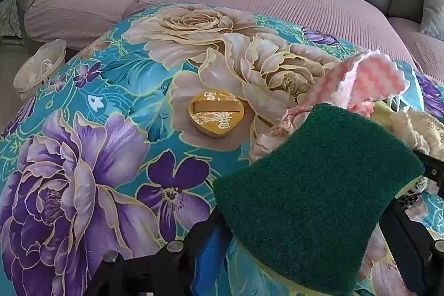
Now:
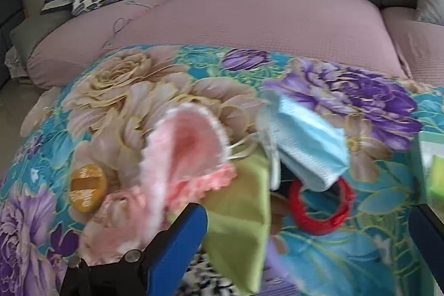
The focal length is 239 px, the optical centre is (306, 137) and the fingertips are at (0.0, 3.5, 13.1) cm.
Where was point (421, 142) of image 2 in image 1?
out of view
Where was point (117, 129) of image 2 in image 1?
[229, 66]
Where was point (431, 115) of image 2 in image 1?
out of view
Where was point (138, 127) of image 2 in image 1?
[253, 68]
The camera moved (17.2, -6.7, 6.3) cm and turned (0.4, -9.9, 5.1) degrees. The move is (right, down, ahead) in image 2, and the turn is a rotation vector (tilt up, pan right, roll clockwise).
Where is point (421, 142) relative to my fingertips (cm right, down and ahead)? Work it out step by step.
In image 1: out of view, so can't triangulate
Depth by eye ≈ 22.8 cm
Right of the camera ≈ 12.0 cm
Down from the camera ≈ 0.5 cm
Offset = (right, down, depth) − fingertips = (12.0, 0.5, 22.8) − (0.0, 3.5, 13.1) = (12.0, -3.0, 9.7) cm
Between the fingers? no
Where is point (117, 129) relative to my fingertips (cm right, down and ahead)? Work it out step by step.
In image 1: (229, 66)
Lens distortion: too large to triangulate
Depth by eye ≈ 21.8 cm
Right of the camera ≈ -22.5 cm
Down from the camera ≈ -1.0 cm
Offset = (right, down, depth) − fingertips = (-22.5, -1.0, 21.8) − (0.0, 3.5, 13.1) = (-22.5, -4.5, 8.7) cm
Between the fingers? no
